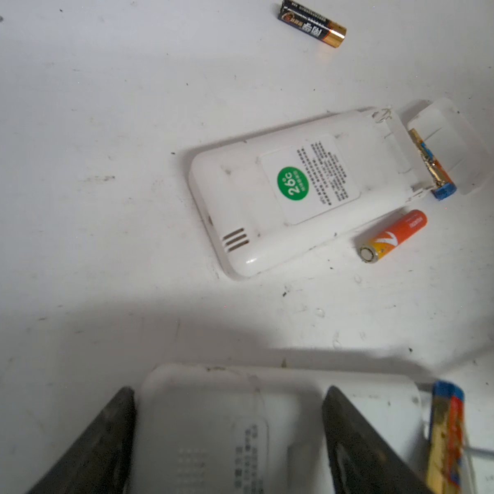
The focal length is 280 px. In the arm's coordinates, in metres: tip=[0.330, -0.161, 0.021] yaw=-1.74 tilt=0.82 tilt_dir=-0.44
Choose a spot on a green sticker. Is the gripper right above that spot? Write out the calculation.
Green sticker: at (294, 184)
Where the gripper would land: (225, 401)
Offset right in the image ≈ 0.029 m
Offset up in the image ≈ 0.078 m
Image right, in the arm's axes = (cos(yaw), sin(yaw)) = (cos(-1.74), sin(-1.74)) = (-0.168, -0.986)
Image up, in the arm's axes = (-sin(yaw), cos(yaw)) = (0.986, -0.168)
Move = offset right × image right + offset up × image up = 0.029 × (-0.168, -0.986) + 0.078 × (0.986, -0.168) = (0.072, -0.042) m
Target = tip + move = (0.330, -0.161) + (0.072, -0.042) = (0.402, -0.203) m
Distance to move = √(0.072² + (-0.042)²) = 0.083 m
Lined up (within 0.02 m)? 0.083 ≥ 0.02, so no
